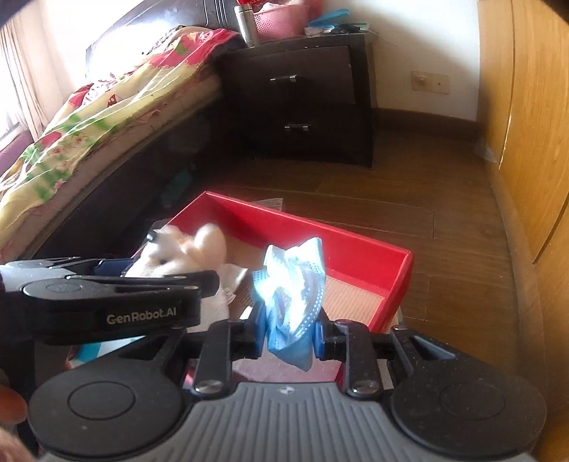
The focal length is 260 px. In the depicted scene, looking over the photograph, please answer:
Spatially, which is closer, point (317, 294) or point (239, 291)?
point (317, 294)

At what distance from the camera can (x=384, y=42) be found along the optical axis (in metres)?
0.76

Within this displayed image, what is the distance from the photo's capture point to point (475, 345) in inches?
15.60

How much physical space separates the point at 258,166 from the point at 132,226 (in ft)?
1.73

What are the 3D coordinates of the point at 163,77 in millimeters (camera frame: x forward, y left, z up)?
(673, 413, 561)

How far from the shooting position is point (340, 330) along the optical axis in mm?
92

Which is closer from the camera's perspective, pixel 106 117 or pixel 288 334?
pixel 288 334

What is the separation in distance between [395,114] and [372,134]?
343 mm

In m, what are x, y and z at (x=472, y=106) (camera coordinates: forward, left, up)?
(0.774, -0.758, 0.576)

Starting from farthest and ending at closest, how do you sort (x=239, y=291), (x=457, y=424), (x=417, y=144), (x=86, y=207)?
(x=417, y=144) > (x=86, y=207) > (x=239, y=291) > (x=457, y=424)

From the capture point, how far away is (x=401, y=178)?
784 mm

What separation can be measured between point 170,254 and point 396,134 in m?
1.12

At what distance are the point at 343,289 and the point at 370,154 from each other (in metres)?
0.69

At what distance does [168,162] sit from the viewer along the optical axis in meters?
0.72

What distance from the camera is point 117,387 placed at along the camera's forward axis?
4.8 centimetres

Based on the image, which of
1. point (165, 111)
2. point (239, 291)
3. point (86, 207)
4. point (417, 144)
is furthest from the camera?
point (417, 144)

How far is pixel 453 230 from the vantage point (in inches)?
23.57

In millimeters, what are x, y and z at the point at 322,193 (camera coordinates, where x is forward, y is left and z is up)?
(804, -106, 166)

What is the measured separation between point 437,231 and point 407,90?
671 millimetres

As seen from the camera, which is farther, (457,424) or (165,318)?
(165,318)

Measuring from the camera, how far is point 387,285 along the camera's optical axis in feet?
0.75

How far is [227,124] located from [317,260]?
3.105 feet

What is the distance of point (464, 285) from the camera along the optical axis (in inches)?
19.27
